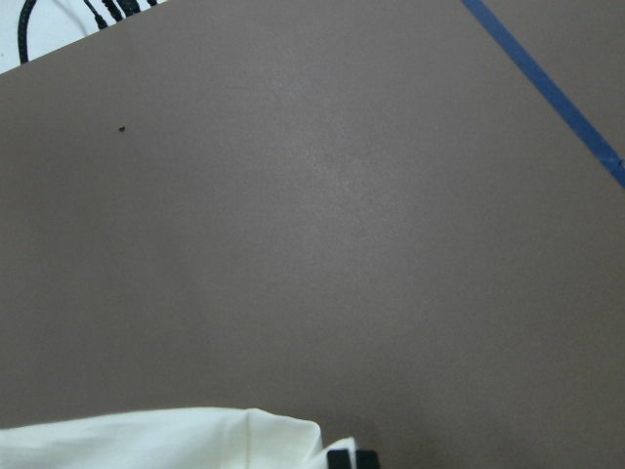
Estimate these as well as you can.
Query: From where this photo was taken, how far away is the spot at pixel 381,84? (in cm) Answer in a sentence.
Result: From the viewpoint of this photo, the spot at pixel 381,84 is 25.7 cm away.
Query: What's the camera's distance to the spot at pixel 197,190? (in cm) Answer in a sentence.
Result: The spot at pixel 197,190 appears at a camera distance of 24.1 cm.
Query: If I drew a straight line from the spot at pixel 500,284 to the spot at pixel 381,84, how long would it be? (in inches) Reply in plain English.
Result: Straight-line distance, the spot at pixel 500,284 to the spot at pixel 381,84: 5.0 in.
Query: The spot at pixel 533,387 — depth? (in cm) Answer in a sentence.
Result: In camera coordinates, the spot at pixel 533,387 has a depth of 19.1 cm.
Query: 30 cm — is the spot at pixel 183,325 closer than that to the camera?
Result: Yes
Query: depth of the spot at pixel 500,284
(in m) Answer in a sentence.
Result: Measured from the camera, the spot at pixel 500,284 is 0.209 m away.
